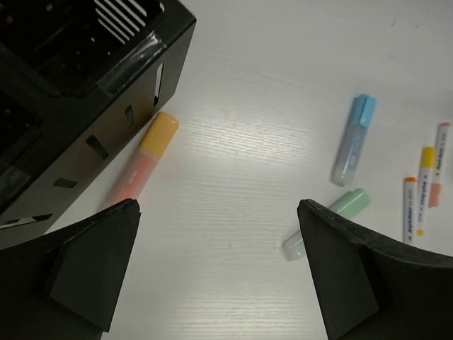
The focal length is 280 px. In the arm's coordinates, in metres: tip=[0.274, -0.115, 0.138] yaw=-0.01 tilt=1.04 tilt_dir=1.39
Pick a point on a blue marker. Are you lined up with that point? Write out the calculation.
Blue marker: pixel (364, 106)
Spot straight below the gripper: (184, 207)
Offset right in the image ≈ 0.215 m
Offset up in the image ≈ 0.121 m
Image right, in the arm's axes = (cos(yaw), sin(yaw)) = (cos(-0.01), sin(-0.01)) = (1.000, -0.010)
Image up, in the arm's axes = (-sin(yaw), cos(yaw)) = (0.010, 1.000)
Move = offset right × image right + offset up × image up = 0.215 × (1.000, -0.010) + 0.121 × (0.010, 1.000) = (0.216, 0.119) m
Target = tip + move = (0.274, -0.115) + (0.216, 0.119) = (0.490, 0.004) m
Length of the move = √(0.216² + 0.119²) = 0.247 m
Lined up (within 0.02 m)? 0.247 ≥ 0.02, so no
